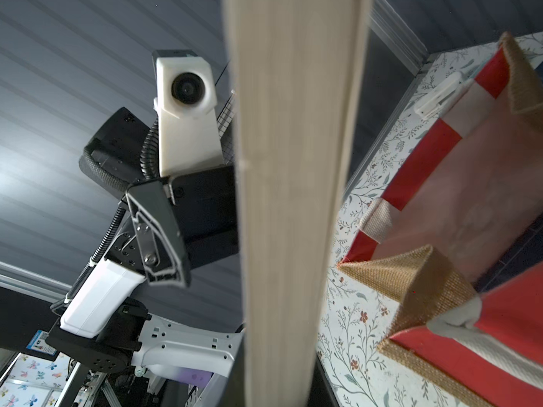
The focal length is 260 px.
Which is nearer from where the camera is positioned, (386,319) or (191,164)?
(191,164)

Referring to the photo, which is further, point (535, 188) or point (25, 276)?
point (25, 276)

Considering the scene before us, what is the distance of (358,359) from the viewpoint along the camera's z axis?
47.2 centimetres

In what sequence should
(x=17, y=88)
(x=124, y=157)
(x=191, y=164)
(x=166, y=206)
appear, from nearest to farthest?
1. (x=166, y=206)
2. (x=191, y=164)
3. (x=124, y=157)
4. (x=17, y=88)

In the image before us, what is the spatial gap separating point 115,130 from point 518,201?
416 mm

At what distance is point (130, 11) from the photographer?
0.50 metres

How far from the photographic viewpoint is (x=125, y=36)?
1.682 feet

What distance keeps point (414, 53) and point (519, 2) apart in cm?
26.1

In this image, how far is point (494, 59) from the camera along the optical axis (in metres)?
0.21

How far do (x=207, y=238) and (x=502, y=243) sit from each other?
13.23 inches

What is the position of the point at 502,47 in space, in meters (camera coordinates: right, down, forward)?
(0.193, -0.121, 0.204)

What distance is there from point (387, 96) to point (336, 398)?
0.80 m

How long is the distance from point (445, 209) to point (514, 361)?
0.14m

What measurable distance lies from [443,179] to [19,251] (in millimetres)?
841

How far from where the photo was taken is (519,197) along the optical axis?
0.908 feet

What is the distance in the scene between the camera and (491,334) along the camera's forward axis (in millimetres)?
165

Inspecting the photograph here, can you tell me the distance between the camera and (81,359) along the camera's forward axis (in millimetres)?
386

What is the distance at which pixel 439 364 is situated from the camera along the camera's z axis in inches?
7.38

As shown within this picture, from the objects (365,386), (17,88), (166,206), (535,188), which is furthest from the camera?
(17,88)

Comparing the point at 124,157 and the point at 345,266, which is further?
the point at 345,266

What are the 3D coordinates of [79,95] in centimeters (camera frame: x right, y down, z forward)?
(-39.3, -20.7, 53.1)

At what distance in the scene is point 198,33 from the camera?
0.54 m

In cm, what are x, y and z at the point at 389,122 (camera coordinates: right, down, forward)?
(32.5, -20.9, 69.3)
